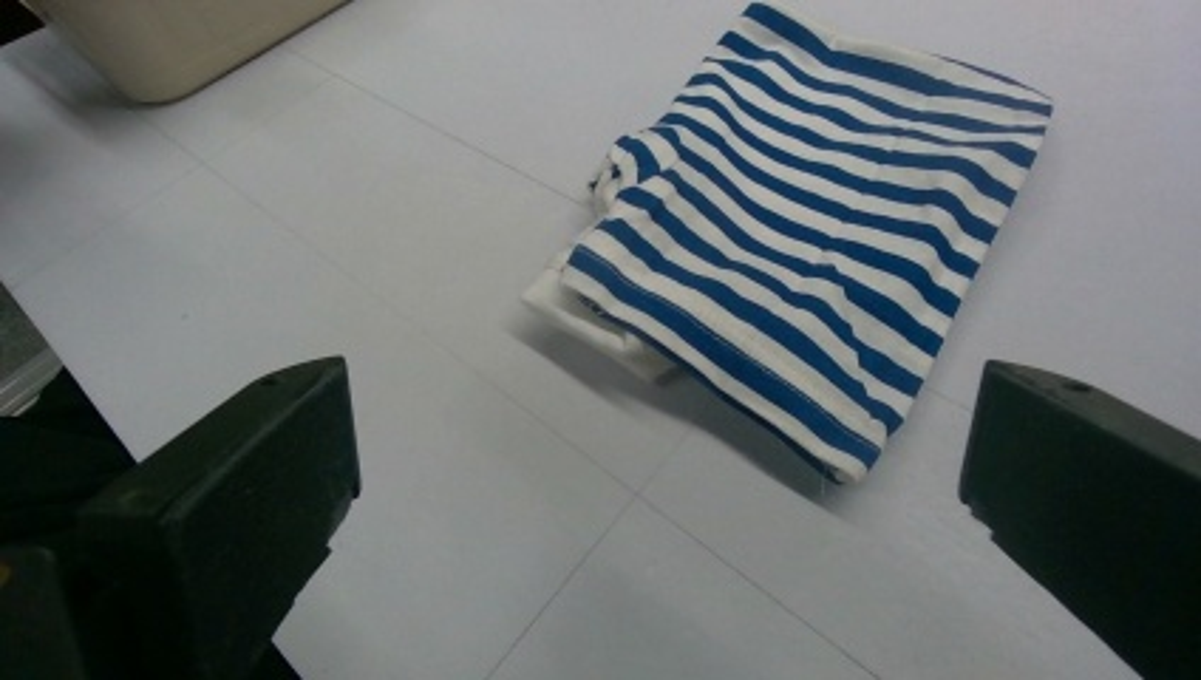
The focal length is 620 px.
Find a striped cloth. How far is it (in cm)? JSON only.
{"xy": [803, 205], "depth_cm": 25.0}
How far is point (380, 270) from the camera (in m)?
0.275
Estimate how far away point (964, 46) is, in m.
0.316
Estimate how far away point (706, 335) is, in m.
0.204
